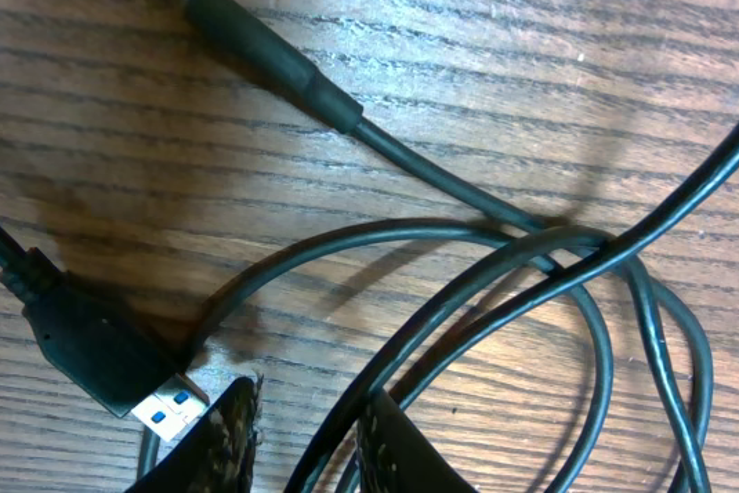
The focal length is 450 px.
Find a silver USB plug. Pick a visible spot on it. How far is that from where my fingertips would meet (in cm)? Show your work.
Where the fingertips would meet: at (309, 404), depth ≈ 9.5 cm
Silver USB plug: at (178, 402), depth ≈ 9.5 cm
Ahead = object depth − fingertip depth = 9.5 − 9.5 = 0.0 cm
Right of the fingertips ≈ -2.8 cm
Down from the fingertips ≈ 0.0 cm
Distance = √(ahead² + right² + down²) = √(0.0² + (-2.8)² + 0.0²) = 2.8 cm
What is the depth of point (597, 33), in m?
0.092
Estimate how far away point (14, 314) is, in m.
0.093
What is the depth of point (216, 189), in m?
0.091
